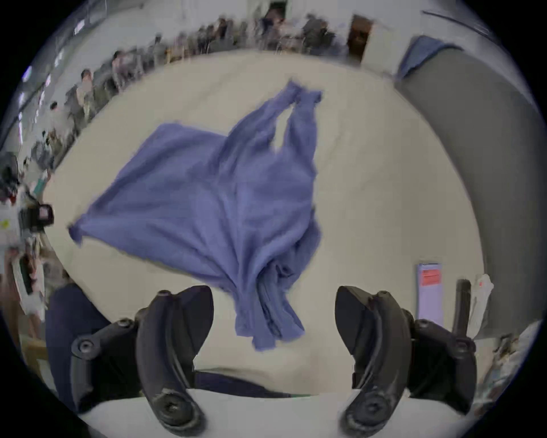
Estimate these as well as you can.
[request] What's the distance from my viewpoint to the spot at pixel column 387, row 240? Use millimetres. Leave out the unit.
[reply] 224
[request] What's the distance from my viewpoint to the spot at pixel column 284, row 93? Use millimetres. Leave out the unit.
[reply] 384
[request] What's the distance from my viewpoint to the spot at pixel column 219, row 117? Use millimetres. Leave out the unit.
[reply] 330
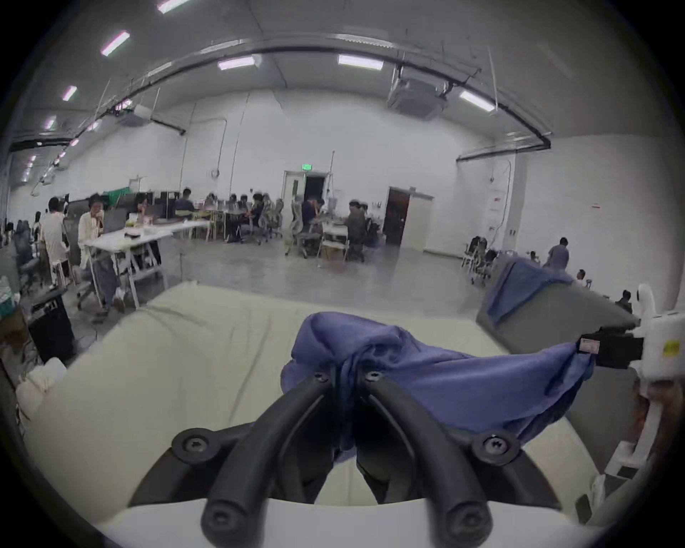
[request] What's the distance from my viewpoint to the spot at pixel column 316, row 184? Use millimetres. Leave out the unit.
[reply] 6351
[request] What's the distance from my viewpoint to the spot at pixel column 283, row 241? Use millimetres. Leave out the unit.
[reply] 5014
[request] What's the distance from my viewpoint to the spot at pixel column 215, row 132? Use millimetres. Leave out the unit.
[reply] 5405
